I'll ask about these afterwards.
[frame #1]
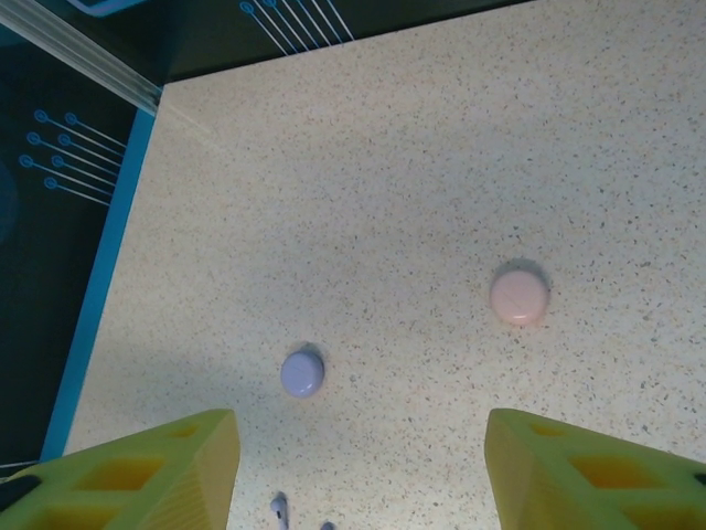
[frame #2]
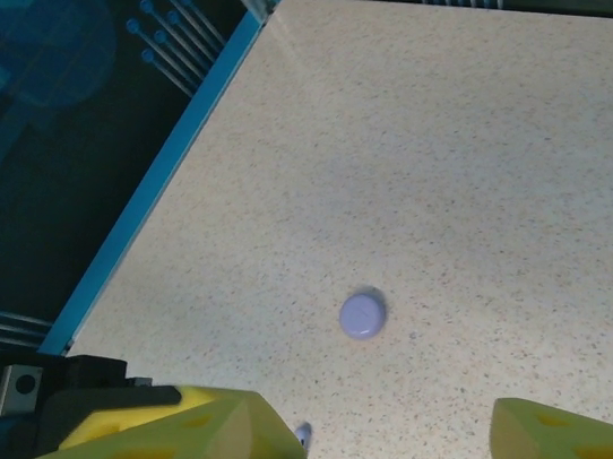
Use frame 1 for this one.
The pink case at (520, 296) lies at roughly 37.2 cm from the camera.
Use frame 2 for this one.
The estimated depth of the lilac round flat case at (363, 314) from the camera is 46.3 cm.
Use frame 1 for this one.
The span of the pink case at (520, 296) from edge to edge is 4.8 cm.
